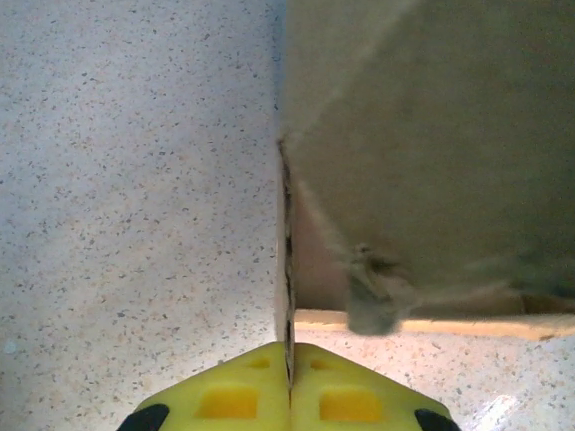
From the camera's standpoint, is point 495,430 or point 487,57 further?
point 487,57

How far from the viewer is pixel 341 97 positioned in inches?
11.15

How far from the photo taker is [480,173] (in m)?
0.263

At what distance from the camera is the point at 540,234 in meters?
0.250

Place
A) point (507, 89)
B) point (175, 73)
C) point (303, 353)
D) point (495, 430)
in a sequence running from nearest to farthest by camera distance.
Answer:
point (303, 353) → point (495, 430) → point (507, 89) → point (175, 73)

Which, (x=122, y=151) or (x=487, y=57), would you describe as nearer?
(x=487, y=57)

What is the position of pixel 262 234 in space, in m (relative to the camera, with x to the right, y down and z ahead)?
(-0.018, 0.014, 0.280)

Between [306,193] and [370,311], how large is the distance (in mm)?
87

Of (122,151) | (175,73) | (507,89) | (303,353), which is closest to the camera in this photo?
(303,353)

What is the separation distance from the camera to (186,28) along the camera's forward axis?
0.348m

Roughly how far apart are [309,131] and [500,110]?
132 millimetres

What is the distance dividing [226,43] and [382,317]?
26.2 cm

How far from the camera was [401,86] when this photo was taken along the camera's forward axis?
11.03 inches

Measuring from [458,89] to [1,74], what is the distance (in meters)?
0.367

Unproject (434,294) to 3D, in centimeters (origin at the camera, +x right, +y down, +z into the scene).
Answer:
(9.4, 5.1, 24.9)

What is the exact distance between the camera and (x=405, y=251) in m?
0.255

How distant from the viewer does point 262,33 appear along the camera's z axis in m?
0.347

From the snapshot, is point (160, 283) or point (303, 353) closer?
point (303, 353)

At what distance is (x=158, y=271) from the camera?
0.881 feet

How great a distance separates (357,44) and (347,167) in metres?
0.098

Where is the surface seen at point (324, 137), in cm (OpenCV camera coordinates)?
(2.6, -5.5, 27.7)

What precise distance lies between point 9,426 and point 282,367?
252 millimetres

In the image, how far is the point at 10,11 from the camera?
0.351 meters
